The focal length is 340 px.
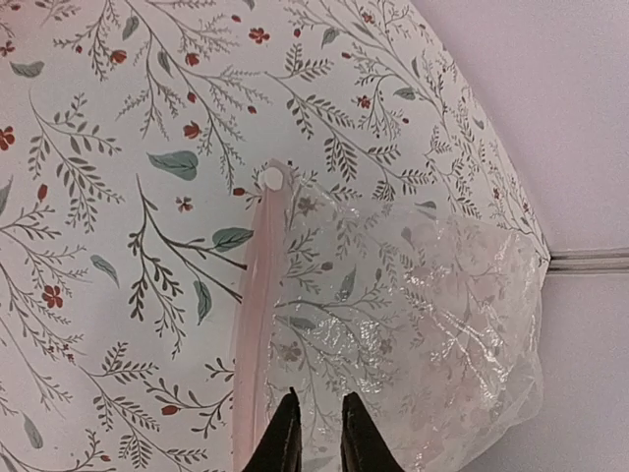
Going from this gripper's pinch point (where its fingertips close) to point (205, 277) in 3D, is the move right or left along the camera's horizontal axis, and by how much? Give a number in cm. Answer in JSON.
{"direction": "left", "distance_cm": 7.1}

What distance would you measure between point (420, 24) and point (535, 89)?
6.62 inches

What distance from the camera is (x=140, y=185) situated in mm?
185

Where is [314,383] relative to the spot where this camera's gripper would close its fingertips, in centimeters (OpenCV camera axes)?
(-0.2, 6.1, 14.3)

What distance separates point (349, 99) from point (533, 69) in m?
0.258

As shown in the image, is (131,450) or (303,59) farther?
(303,59)

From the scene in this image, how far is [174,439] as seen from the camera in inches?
7.10

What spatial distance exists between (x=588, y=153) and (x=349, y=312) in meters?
0.389

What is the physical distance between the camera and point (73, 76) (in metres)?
0.162

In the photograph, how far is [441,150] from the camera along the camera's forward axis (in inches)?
12.94

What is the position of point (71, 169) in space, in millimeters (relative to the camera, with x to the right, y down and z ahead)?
(-148, -39, 163)

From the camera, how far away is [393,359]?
0.277 m

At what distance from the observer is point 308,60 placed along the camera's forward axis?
0.253 metres

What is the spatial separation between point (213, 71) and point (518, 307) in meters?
0.457

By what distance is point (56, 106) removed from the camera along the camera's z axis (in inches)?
6.18

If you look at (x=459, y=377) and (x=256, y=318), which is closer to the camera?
(x=256, y=318)

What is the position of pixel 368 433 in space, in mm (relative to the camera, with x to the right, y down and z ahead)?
(12, 46, 67)

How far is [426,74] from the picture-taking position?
1.080ft

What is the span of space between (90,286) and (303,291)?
5.64 inches

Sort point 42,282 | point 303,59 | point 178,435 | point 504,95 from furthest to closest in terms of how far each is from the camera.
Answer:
point 504,95, point 303,59, point 178,435, point 42,282

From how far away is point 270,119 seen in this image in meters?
0.233

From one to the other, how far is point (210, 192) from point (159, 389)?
132 millimetres

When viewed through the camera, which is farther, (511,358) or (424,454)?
(511,358)

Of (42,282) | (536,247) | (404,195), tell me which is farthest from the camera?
(536,247)

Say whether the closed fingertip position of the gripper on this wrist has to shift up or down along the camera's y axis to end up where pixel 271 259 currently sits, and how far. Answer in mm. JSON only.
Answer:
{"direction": "up", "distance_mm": 35}

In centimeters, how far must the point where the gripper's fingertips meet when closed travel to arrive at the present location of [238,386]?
13.6

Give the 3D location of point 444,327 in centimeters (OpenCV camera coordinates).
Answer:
(13.0, 9.5, 31.3)
